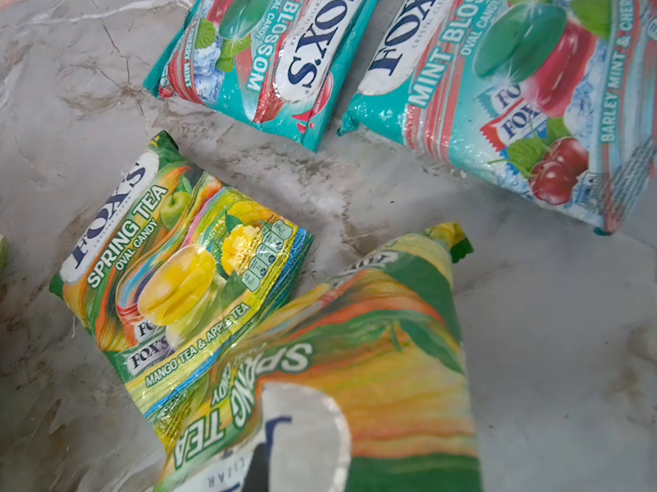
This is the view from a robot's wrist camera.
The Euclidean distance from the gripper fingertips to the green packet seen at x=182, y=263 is 14.6 cm.
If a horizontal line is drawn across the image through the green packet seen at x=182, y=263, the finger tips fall below it.
